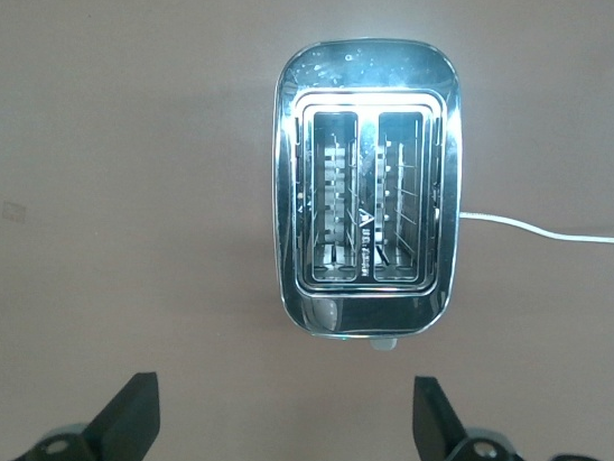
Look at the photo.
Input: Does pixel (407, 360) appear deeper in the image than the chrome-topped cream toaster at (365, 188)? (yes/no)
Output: Yes.
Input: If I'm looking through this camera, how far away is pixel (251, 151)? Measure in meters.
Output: 0.536 m.
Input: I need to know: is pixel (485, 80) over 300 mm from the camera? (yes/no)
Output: Yes.
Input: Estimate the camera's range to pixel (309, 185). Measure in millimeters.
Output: 360 mm.
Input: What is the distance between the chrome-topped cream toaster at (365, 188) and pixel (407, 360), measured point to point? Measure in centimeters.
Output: 30.5 cm.
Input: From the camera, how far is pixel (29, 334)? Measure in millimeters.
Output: 584 mm.
